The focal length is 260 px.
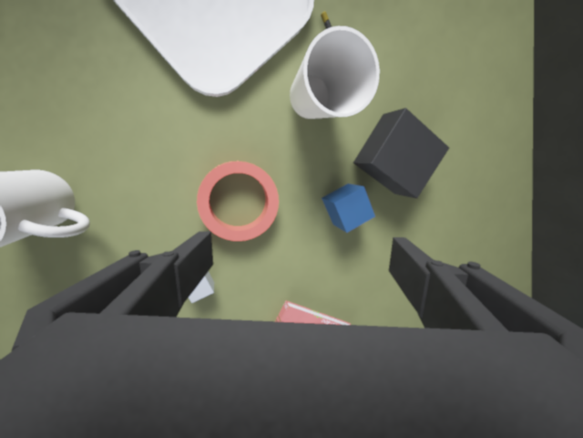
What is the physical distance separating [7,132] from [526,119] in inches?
29.23

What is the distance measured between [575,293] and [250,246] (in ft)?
1.945

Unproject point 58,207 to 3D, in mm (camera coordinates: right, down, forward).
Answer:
(-252, -12, 284)

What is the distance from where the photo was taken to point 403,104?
1.287 feet

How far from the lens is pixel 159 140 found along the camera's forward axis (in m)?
0.323

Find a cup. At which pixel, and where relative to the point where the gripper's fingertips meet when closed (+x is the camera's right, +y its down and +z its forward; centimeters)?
[335,75], offset (5.0, -19.7, 17.2)

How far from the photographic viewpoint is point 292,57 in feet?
1.117

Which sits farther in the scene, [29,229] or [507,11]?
[507,11]

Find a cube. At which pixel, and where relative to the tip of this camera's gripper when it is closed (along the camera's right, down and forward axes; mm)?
(348, 207), offset (72, -34, 201)

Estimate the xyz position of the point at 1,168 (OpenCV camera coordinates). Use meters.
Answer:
(-0.322, -0.056, 0.291)

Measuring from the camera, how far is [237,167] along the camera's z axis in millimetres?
330

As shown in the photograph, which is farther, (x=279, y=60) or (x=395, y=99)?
(x=395, y=99)

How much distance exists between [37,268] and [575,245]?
2.675ft

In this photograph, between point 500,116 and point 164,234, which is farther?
point 500,116

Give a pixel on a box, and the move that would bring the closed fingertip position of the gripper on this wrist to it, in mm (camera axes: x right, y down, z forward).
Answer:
[402, 153], offset (143, -106, 197)

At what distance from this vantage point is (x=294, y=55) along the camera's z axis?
1.116 ft

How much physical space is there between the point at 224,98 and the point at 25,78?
0.676 ft

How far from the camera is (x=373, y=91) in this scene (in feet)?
0.886

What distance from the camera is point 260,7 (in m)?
0.316

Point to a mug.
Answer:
[36,206]

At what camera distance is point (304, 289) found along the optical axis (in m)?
0.419
